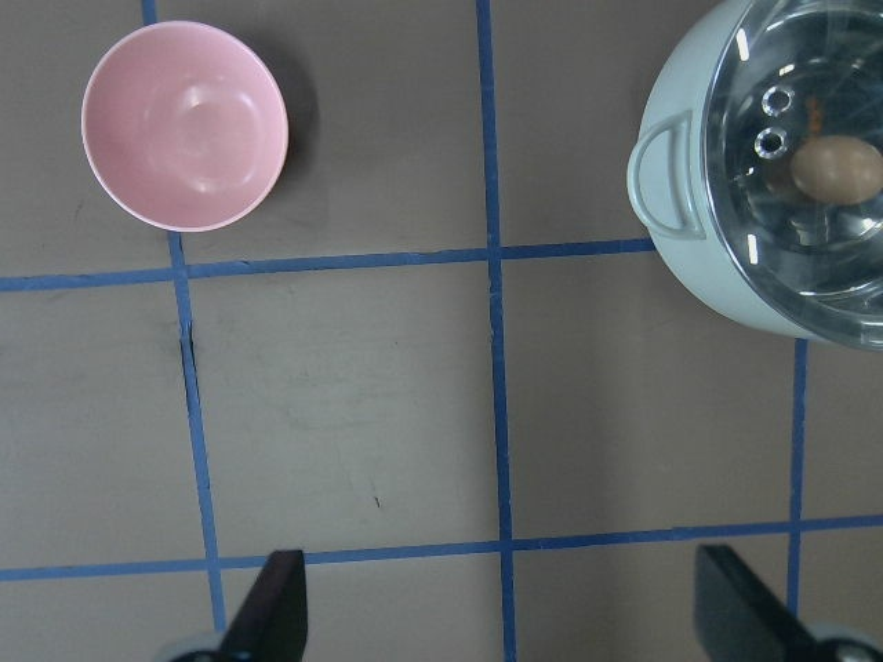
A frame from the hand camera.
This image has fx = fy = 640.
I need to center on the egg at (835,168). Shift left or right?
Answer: right
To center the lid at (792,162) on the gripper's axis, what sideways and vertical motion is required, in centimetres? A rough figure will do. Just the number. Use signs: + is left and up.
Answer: [-22, 14]
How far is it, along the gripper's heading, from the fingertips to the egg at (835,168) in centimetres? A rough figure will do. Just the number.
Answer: 27
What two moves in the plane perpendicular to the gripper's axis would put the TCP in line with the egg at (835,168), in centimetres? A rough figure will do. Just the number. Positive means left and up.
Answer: [-24, 14]
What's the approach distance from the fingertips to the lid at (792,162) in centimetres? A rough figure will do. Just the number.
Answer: 29
